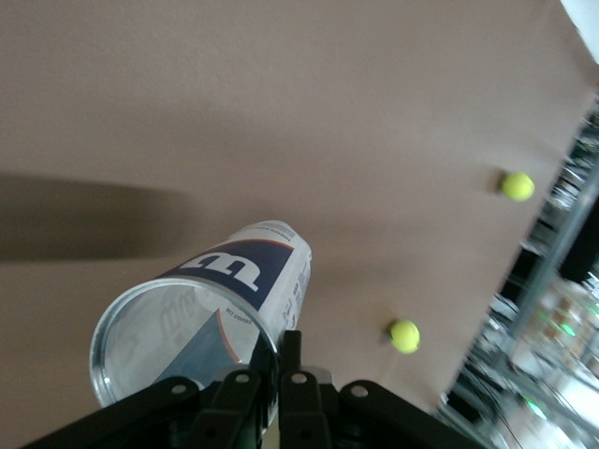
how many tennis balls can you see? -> there are two tennis balls.
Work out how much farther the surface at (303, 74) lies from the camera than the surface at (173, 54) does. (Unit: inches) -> 3.7 inches more distance.
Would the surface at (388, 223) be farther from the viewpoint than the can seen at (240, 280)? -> yes
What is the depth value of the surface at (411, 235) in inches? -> Approximately 28.5 inches.
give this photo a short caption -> robot gripper holding a container over a tabletop
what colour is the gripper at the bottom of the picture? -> the gripper is black.
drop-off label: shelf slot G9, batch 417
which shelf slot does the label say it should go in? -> slot G9
